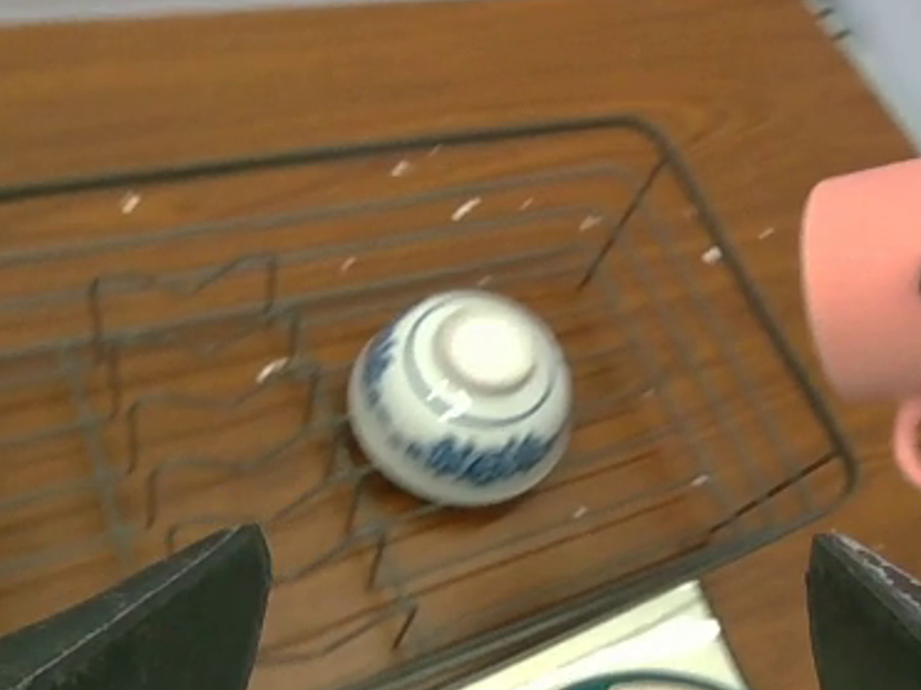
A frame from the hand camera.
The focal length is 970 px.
If the left and right halves of the photo were swapped, would the mug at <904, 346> end up in the right half?
no
Which side of the photo is the dish rack at <93, 371> not on, right or left?
right
